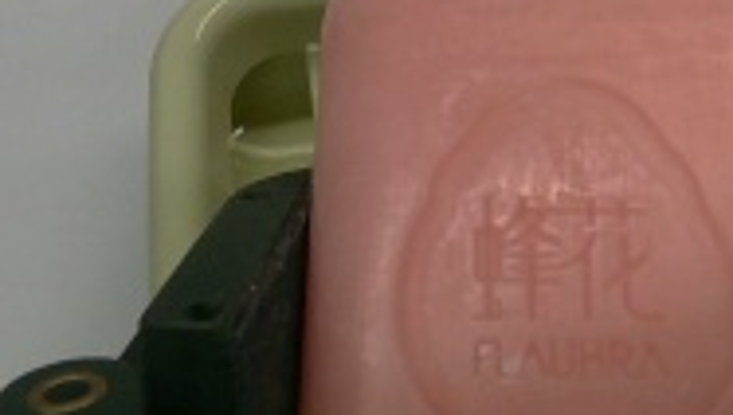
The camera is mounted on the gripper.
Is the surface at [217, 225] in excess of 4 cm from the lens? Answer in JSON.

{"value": true}

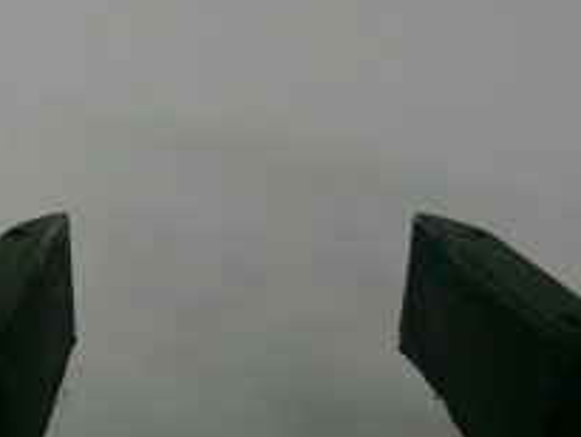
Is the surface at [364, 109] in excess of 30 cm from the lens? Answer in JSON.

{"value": false}

